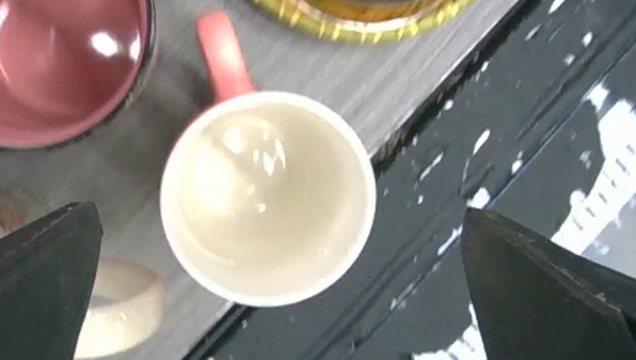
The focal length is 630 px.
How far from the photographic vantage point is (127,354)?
1.107 ft

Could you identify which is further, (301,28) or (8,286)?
(301,28)

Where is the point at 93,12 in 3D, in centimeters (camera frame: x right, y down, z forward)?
(-11.1, -8.3, 30.1)

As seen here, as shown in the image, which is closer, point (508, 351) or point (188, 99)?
point (508, 351)

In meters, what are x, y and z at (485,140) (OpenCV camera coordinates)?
(0.096, -0.023, 0.367)

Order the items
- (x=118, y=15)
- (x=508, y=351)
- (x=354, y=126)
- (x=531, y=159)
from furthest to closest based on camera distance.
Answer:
(x=531, y=159) → (x=354, y=126) → (x=118, y=15) → (x=508, y=351)

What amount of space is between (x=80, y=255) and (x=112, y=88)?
0.193m

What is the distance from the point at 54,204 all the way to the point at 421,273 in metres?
0.205

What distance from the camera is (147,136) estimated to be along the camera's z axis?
323 mm

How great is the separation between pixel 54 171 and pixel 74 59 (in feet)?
0.191

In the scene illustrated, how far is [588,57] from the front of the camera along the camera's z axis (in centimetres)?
37.3

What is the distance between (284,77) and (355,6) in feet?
0.179

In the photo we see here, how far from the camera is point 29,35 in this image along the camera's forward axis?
0.974ft

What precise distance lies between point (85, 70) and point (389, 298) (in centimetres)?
20.7

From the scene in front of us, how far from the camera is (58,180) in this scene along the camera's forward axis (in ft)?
1.037

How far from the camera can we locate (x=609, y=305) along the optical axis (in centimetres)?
8.6

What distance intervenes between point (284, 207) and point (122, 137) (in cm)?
9.3

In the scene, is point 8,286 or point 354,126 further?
point 354,126

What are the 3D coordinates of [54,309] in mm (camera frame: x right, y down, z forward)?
(-51, 25, 120)

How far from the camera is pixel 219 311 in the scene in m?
0.346

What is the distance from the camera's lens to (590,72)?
374 millimetres

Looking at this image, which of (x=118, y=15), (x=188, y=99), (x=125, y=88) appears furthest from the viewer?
(x=188, y=99)

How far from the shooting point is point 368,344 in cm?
36.6
